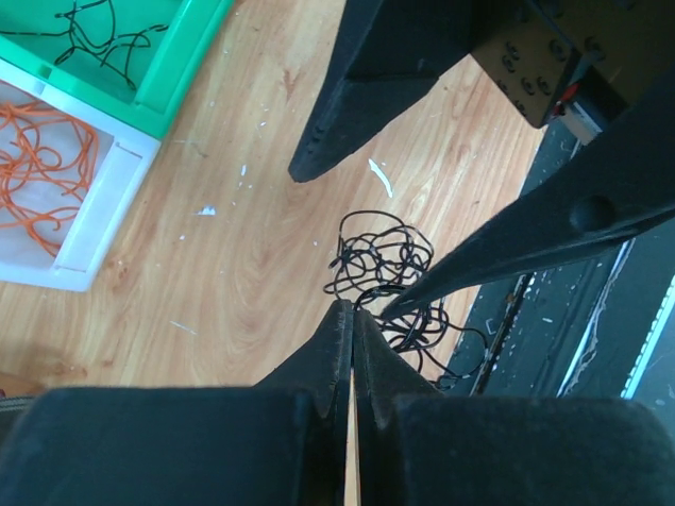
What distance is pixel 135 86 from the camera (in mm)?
343

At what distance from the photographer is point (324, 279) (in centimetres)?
36.9

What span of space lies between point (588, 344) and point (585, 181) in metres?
0.347

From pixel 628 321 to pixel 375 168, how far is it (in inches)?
9.99

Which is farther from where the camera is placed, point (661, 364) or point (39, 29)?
point (661, 364)

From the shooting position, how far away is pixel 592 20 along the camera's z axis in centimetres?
9.8

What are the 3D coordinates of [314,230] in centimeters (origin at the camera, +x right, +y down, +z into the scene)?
(-1.8, -1.8, 36.4)

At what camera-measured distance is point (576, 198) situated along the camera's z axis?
0.093 m

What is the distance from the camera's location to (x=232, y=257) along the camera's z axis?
36.3 centimetres

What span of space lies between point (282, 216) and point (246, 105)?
3.47 inches

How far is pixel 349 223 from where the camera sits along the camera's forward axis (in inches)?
14.38

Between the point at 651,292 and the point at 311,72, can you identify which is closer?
the point at 311,72

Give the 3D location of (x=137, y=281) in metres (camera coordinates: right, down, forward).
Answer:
(-0.155, 0.022, 0.361)

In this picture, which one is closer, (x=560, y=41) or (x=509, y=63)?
(x=560, y=41)

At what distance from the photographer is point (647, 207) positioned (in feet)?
0.265

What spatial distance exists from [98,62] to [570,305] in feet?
1.371

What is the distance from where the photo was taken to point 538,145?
367 mm

